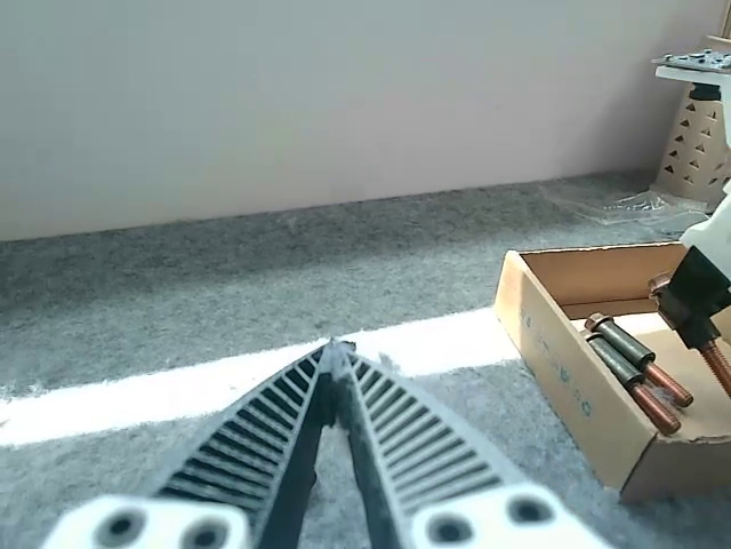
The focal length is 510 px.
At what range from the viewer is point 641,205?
1.699ft

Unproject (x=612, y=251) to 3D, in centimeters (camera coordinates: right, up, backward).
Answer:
(17.1, 1.6, -35.7)

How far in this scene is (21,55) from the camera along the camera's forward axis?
1.188ft

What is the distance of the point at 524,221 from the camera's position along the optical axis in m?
0.493

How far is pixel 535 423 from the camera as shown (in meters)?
0.285

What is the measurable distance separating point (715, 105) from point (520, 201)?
19.5cm

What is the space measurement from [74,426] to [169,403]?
0.047 m

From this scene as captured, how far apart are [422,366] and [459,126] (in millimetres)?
286

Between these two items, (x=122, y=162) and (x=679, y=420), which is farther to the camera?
(x=122, y=162)

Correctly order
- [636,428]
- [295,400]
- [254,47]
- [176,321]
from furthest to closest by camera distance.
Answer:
[254,47] > [176,321] > [636,428] > [295,400]

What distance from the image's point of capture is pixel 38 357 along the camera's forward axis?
31.1cm

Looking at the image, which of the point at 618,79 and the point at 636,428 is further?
the point at 618,79

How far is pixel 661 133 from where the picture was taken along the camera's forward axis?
609 millimetres

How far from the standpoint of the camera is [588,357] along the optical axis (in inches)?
10.14

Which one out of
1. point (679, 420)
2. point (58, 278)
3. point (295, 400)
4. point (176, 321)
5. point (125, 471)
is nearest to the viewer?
point (295, 400)

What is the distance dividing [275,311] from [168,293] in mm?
81

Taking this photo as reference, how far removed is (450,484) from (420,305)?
0.293 meters

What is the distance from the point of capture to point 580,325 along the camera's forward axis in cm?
35.7

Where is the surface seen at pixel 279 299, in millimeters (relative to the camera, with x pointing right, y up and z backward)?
(-62, -18, -371)

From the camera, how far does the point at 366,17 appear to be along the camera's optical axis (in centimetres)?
42.8

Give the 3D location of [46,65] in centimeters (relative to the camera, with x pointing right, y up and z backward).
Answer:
(-23.0, 15.0, -37.0)

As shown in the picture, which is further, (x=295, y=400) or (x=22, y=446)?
(x=22, y=446)

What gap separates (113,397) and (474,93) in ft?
1.325
